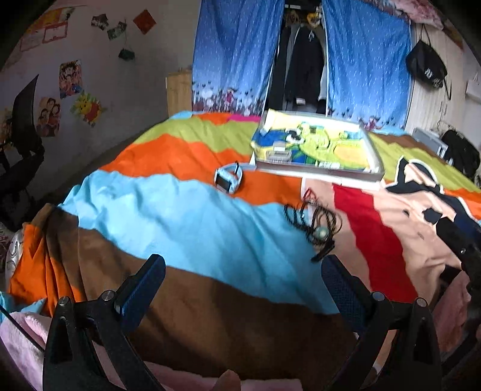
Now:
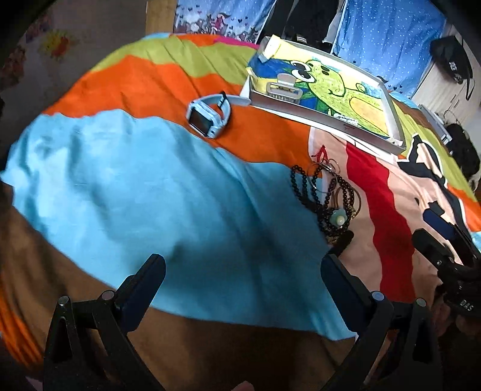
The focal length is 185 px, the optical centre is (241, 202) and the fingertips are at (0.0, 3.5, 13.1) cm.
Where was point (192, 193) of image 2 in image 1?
[221, 220]
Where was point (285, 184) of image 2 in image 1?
[281, 215]
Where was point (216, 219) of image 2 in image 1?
[236, 234]
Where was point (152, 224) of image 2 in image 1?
[196, 233]
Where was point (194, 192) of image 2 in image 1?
[222, 220]
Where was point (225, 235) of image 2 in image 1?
[241, 243]
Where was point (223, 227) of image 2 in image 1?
[240, 238]
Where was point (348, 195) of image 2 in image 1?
[330, 218]
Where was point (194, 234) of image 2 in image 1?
[222, 239]
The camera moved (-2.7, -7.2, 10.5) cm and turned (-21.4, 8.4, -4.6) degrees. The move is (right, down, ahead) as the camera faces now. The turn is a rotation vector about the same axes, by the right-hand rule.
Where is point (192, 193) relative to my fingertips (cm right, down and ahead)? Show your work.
In image 1: (221, 220)
Lens distortion: small
Without the rotation = (221, 220) rotated by (21.4, -8.4, 4.6) degrees = (193, 146)
Shift in y = 146 - 193 = -47 px
Pixels from centre = 146 - 202 = -56 px
Depth = (focal length * move down - pixels from centre * move ahead) / shift = (185 * (-7.2) - (-56) * 10.5) / (-47) = (-1332 - (-588)) / (-47) = -744 / (-47) = 15.8 cm
Right of the camera = (x - centre x) * depth / focal length = (192 - 241) * 15.8 / 185 = -4.2 cm
Down from the camera = (y - centre y) * depth / focal length = (193 - 202) * 15.8 / 185 = -0.8 cm
Offset = (right, down, depth) - fingertips = (-4.2, -0.8, 15.8) - (0.0, 3.5, 13.1) = (-4.2, -4.3, 2.7) cm
Between the fingers? no
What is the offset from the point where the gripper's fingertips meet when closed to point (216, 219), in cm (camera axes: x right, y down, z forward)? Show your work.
In image 1: (236, 234)
Lens distortion: small
Without the rotation = (236, 234) rotated by (21.4, -8.4, 4.6) degrees = (208, 162)
Shift in y = 162 - 219 = -57 px
Pixels from centre = 162 - 202 = -40 px
Depth = (focal length * move down - pixels from centre * move ahead) / shift = (185 * (-7.2) - (-40) * 10.5) / (-57) = (-1332 - (-420)) / (-57) = -912 / (-57) = 16.0 cm
Right of the camera = (x - centre x) * depth / focal length = (216 - 241) * 16.0 / 185 = -2.2 cm
Down from the camera = (y - centre y) * depth / focal length = (219 - 202) * 16.0 / 185 = 1.5 cm
Offset = (right, down, depth) - fingertips = (-2.2, 1.5, 16.0) - (0.0, 3.5, 13.1) = (-2.2, -2.0, 2.9) cm
Between the fingers? no
